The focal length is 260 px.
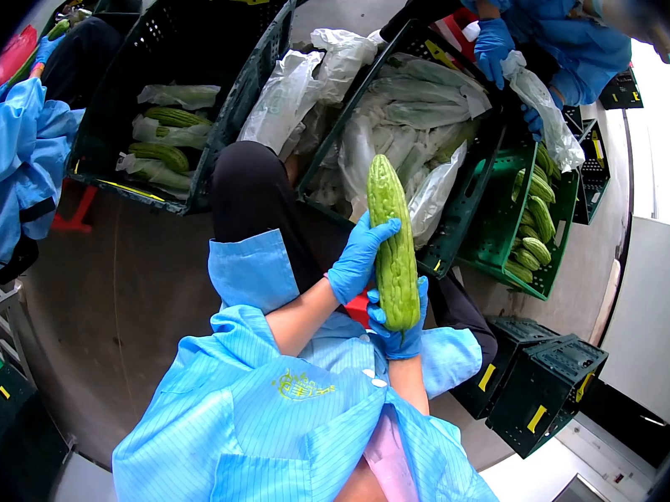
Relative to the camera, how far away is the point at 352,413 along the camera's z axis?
0.216 meters

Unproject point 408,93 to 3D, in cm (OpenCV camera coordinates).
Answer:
(21.7, -46.9, 64.3)

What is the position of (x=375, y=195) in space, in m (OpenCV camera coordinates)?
(0.064, -0.089, 0.401)

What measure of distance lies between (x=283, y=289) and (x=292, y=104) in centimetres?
50.0

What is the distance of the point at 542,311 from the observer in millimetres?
1179

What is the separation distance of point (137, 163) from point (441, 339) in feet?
3.038

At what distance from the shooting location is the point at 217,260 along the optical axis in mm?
330

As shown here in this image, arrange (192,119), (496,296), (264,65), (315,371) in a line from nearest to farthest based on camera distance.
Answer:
1. (315,371)
2. (264,65)
3. (192,119)
4. (496,296)

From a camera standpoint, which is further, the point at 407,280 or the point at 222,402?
the point at 407,280

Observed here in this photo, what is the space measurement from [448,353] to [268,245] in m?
0.446

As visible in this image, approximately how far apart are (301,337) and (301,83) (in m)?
0.616

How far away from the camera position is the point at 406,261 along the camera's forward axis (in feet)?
1.261

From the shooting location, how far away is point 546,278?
78.1 centimetres

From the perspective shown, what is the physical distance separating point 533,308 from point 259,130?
155.2cm

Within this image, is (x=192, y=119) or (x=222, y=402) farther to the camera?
(x=192, y=119)

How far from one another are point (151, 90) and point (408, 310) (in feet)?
2.861

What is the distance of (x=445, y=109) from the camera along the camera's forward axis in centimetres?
62.2

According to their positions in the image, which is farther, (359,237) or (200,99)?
(200,99)

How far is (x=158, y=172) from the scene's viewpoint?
0.606 metres

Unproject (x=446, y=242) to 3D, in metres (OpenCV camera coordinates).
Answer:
(0.286, -0.022, 0.619)

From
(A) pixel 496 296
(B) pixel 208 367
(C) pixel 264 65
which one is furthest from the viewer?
(A) pixel 496 296

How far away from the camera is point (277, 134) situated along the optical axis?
0.602m

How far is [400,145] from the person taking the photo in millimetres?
662
